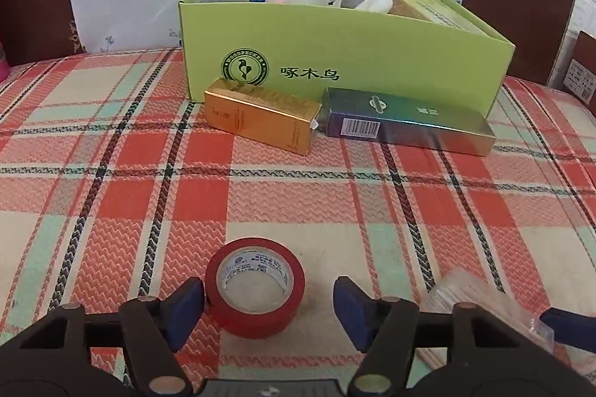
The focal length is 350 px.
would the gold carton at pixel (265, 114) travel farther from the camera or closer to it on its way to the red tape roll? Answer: Closer.
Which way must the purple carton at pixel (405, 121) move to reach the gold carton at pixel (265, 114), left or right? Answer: Left.
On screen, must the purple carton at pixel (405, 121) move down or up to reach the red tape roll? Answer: Down.
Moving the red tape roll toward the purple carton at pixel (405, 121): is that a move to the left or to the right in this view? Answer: Right.
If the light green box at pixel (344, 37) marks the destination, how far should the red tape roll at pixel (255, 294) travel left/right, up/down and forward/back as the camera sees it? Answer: 6.1 centimeters right, 16.0 centimeters up, 7.7 centimeters forward.
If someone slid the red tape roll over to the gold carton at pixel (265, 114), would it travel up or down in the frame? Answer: Up.
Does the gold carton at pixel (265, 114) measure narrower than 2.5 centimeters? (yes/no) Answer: No.
